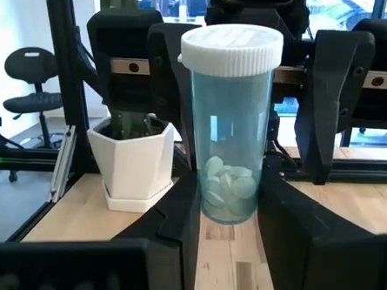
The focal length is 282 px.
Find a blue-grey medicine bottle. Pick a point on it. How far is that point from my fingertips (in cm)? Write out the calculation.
Where the fingertips would meet: at (228, 181), depth ~ 10.9 cm
Blue-grey medicine bottle: at (228, 125), depth ~ 8.3 cm
Ahead = object depth - fingertip depth = 8.3 - 10.9 = -2.6 cm
Right of the fingertips ~ -0.3 cm
Down from the fingertips ~ -2.1 cm
Distance = sqrt(ahead**2 + right**2 + down**2) = sqrt((-2.6)**2 + (-0.3)**2 + (-2.1)**2) = 3.4 cm
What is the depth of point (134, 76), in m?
0.176
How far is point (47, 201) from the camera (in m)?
0.505
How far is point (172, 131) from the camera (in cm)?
48.9
